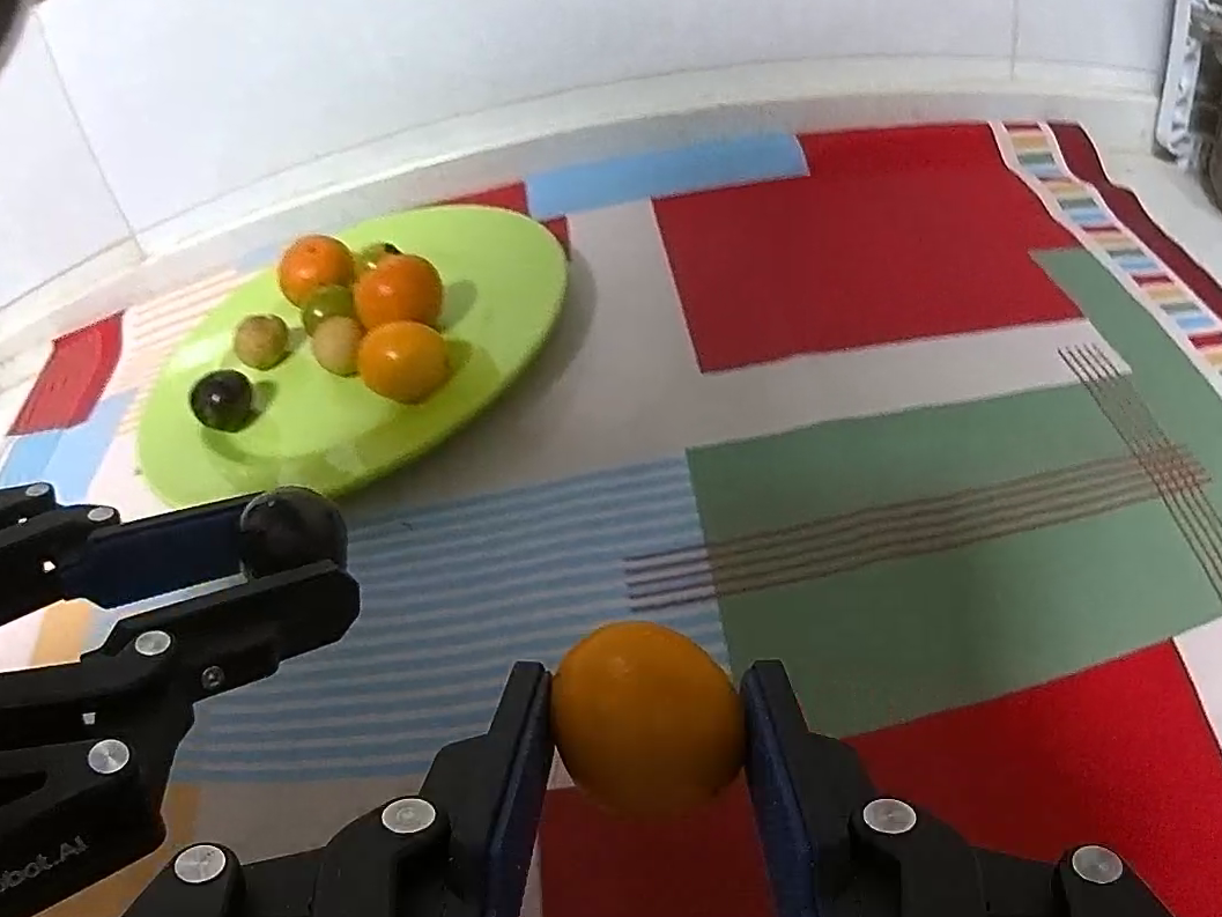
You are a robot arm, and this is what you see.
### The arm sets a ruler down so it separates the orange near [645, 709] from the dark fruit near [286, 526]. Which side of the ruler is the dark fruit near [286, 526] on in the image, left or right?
Left.

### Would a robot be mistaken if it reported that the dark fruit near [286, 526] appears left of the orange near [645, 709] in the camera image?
No.

